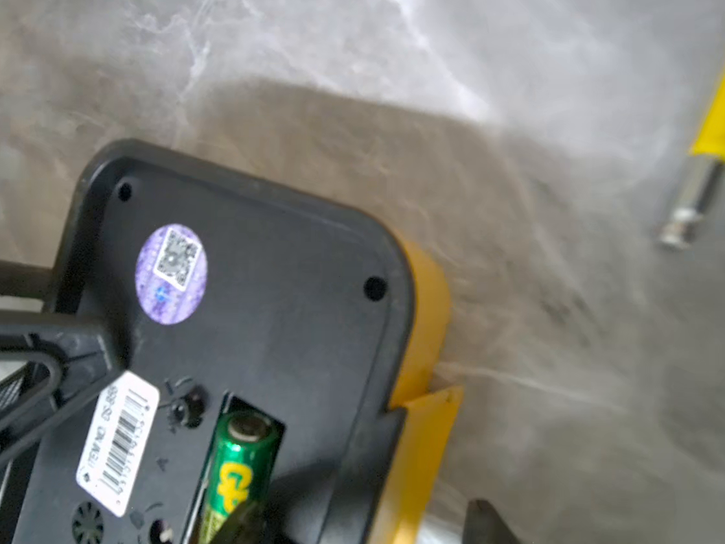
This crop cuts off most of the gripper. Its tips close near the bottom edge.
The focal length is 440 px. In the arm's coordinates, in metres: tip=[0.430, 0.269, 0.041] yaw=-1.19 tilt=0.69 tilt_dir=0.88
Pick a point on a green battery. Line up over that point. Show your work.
Green battery: at (234, 466)
Spot straight below the gripper: (363, 525)
Offset right in the picture ≈ -0.024 m
Offset up in the picture ≈ 0.012 m
Picture right, in the arm's axes = (cos(yaw), sin(yaw)) = (cos(-1.19), sin(-1.19)) = (0.372, -0.928)
Picture up, in the arm's axes = (-sin(yaw), cos(yaw)) = (0.928, 0.372)
Move = offset right · picture right + offset up · picture up = -0.024 · (0.372, -0.928) + 0.012 · (0.928, 0.372) = (0.002, 0.027) m
Target = tip + move = (0.430, 0.269) + (0.002, 0.027) = (0.432, 0.296) m
Length of the move = √(0.002² + 0.027²) = 0.027 m
Already lined up (within 0.02 m)? 0.027 ≥ 0.02, so no
